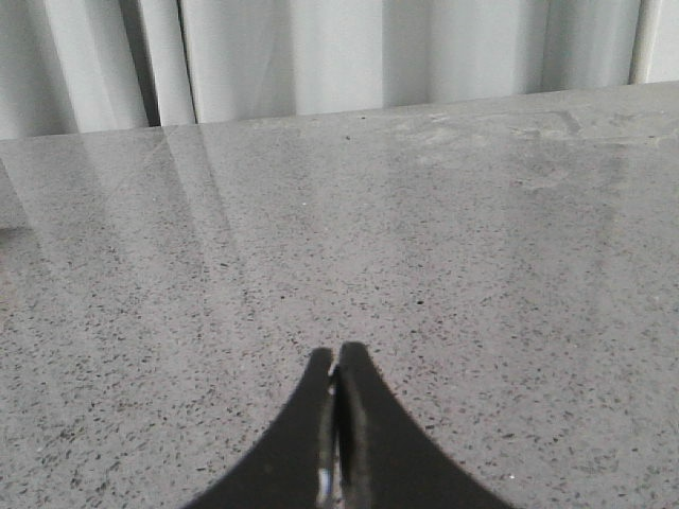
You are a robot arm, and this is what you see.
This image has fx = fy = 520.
the surface at (x=62, y=47) camera depth: 60.7 centimeters.
line length the surface at (x=62, y=23) to the surface at (x=519, y=264): 56.9 centimeters.
lens-to-surface at (x=631, y=30) distance: 61.4 centimeters.
the surface at (x=519, y=264) distance from viewpoint: 29.7 centimeters.
